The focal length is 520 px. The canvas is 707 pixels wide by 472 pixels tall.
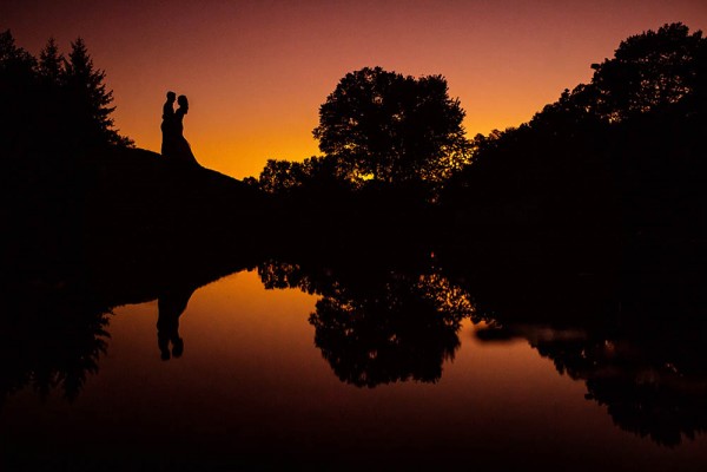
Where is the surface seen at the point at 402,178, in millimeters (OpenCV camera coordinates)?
(4756, -5558, 50656)

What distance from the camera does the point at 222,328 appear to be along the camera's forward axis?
8.84 m

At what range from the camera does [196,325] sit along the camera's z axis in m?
8.92

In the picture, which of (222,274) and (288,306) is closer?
(288,306)

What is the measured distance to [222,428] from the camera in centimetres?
456

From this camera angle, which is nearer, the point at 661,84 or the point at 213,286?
the point at 213,286

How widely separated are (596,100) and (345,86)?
23.1m

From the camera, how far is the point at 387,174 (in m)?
50.9

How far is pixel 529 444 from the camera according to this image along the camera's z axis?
14.0 feet

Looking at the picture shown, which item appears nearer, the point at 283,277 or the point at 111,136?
the point at 283,277

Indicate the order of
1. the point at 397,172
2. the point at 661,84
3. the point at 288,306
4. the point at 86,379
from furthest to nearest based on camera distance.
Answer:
1. the point at 397,172
2. the point at 661,84
3. the point at 288,306
4. the point at 86,379

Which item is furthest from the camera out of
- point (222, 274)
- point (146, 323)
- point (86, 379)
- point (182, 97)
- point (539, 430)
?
point (182, 97)

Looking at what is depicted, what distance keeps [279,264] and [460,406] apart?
48.5 feet

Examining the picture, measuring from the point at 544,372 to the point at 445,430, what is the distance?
7.46 ft

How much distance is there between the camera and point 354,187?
50312mm

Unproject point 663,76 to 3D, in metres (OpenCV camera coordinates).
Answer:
(21.03, -10.81, 35.28)

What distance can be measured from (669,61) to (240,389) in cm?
3967

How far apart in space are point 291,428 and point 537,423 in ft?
7.26

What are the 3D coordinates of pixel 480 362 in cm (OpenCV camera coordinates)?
(163, 163, 670)

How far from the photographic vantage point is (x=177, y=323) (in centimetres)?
895

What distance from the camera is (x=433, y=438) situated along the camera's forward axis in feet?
14.3

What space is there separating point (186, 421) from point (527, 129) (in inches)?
2489

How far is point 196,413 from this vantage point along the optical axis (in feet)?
16.1
